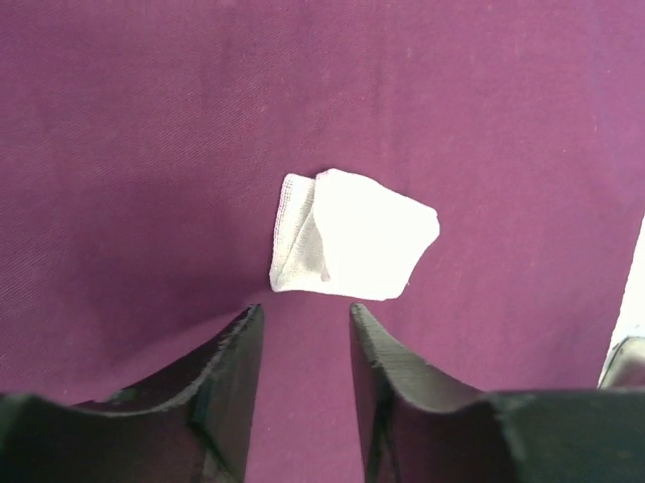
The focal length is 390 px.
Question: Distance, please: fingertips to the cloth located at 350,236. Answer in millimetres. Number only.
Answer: 43

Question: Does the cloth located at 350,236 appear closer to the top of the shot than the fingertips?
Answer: yes

